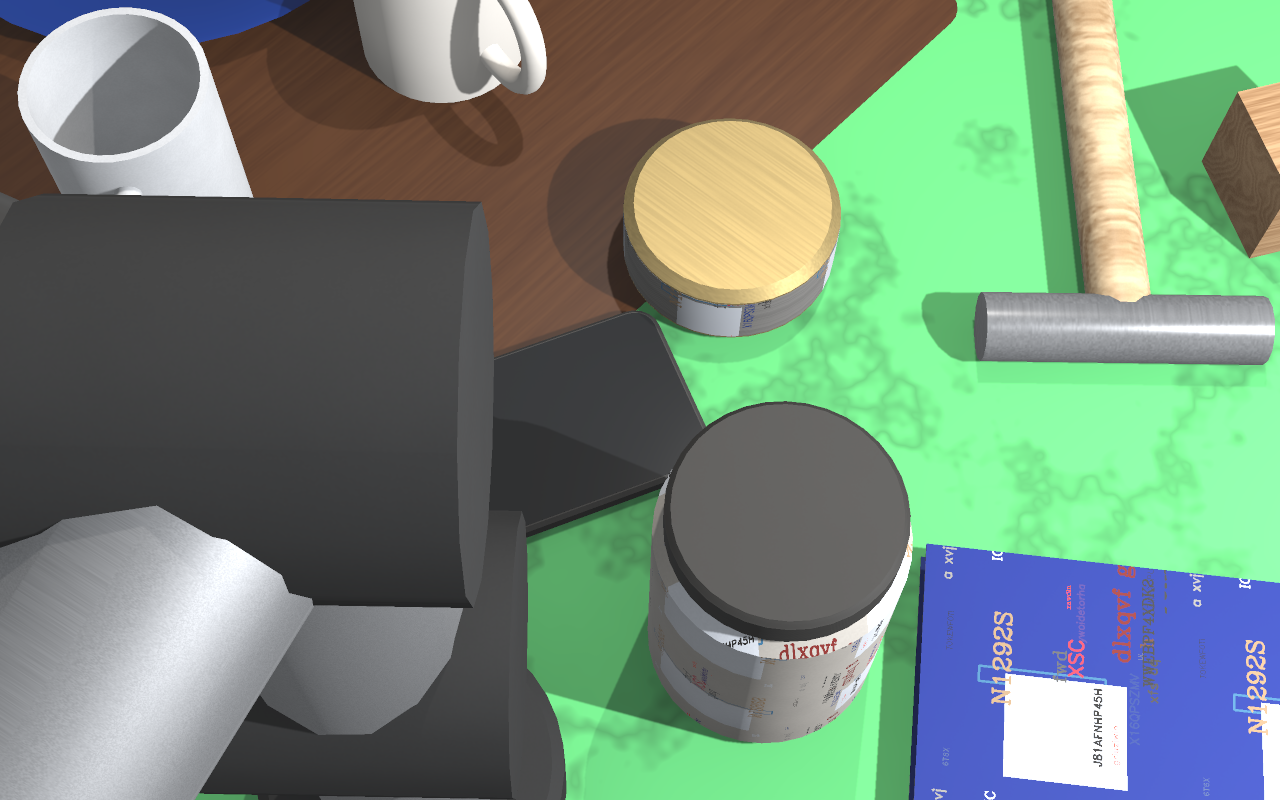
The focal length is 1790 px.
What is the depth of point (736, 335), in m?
0.70
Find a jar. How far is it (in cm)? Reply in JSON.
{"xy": [775, 569], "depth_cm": 53.7}
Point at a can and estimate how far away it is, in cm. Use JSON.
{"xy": [730, 227], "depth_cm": 69.1}
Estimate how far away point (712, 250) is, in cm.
68.6
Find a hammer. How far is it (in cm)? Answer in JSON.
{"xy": [1112, 243], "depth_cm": 70.1}
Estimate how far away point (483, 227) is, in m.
0.35
